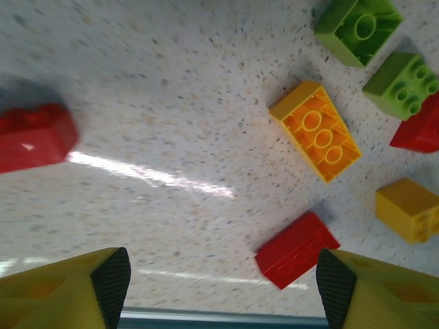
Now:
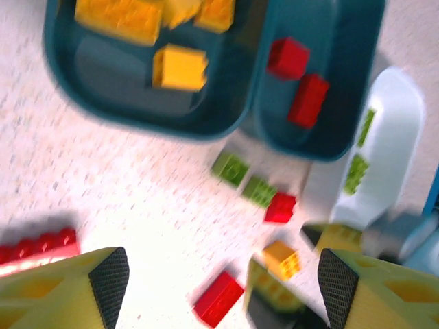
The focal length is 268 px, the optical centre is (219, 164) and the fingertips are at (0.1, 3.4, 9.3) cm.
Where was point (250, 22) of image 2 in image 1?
out of view
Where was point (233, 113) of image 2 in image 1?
out of view
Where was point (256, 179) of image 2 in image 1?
[405, 56]
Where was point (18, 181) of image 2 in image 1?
out of view
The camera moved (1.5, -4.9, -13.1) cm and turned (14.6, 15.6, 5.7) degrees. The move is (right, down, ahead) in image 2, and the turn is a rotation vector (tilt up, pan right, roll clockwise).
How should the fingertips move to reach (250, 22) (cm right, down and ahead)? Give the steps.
Same point in image 1: out of view, so can't triangulate
Estimated depth ≈ 25.3 cm
Right of the camera = (x - centre x) × depth / focal length = (250 - 219) × 25.3 / 268 = 2.9 cm
Down from the camera = (y - centre y) × depth / focal length = (22 - 164) × 25.3 / 268 = -13.4 cm
From the fingertips = (right, down, depth) - fingertips = (2.9, -13.4, 25.3) - (0.1, 3.4, 9.3) = (2.8, -16.8, 16.0) cm
If I closed now, would that point be between the fingertips? no
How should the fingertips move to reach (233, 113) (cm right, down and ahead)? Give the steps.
Same point in image 1: out of view, so can't triangulate
Estimated depth ≈ 25.1 cm
Right of the camera = (x - centre x) × depth / focal length = (233 - 219) × 25.1 / 268 = 1.3 cm
Down from the camera = (y - centre y) × depth / focal length = (113 - 164) × 25.1 / 268 = -4.8 cm
From the fingertips = (right, down, depth) - fingertips = (1.3, -4.8, 25.1) - (0.1, 3.4, 9.3) = (1.2, -8.2, 15.8) cm
If I closed now, would that point be between the fingertips? no
